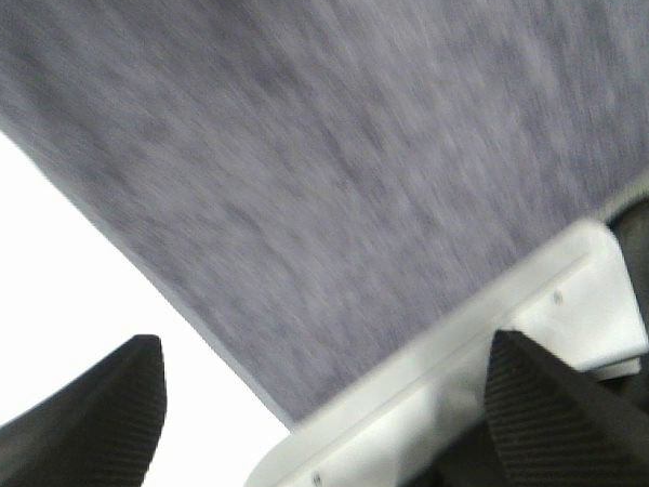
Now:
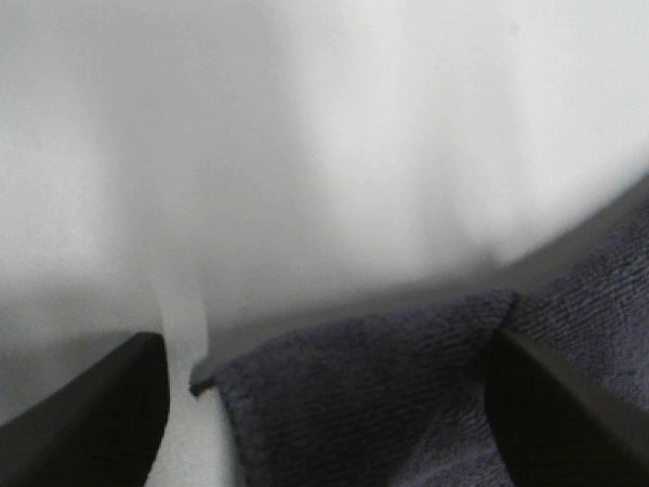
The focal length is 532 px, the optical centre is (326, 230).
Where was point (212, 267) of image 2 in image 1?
out of view
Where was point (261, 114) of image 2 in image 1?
out of view
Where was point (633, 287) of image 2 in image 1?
out of view
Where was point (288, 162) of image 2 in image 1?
out of view
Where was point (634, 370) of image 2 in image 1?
out of view
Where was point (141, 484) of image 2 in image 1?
on the gripper
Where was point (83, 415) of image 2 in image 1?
on the gripper
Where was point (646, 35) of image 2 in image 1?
out of view
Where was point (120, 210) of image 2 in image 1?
out of view
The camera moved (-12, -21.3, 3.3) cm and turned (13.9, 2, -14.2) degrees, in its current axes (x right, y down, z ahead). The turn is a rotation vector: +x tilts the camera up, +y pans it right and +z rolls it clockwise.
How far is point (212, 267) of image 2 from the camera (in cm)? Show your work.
Match in image 1: out of view, so can't triangulate
Depth by eye ≈ 12.6 cm
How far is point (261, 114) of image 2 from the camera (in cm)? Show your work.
Match in image 1: out of view, so can't triangulate
Depth by eye ≈ 12.5 cm
